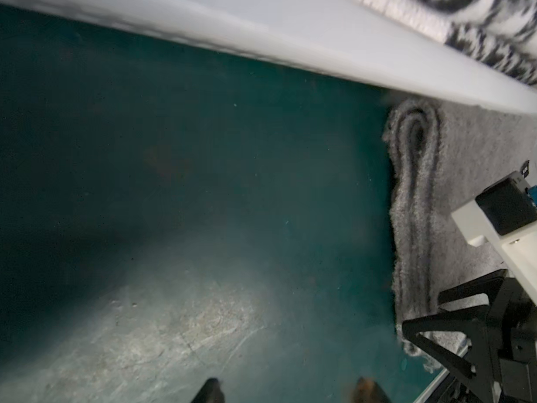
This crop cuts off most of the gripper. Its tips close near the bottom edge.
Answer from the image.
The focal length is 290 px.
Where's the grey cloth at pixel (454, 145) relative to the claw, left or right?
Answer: I'd say right.
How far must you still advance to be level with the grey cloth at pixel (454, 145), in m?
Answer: 0.194m forward.
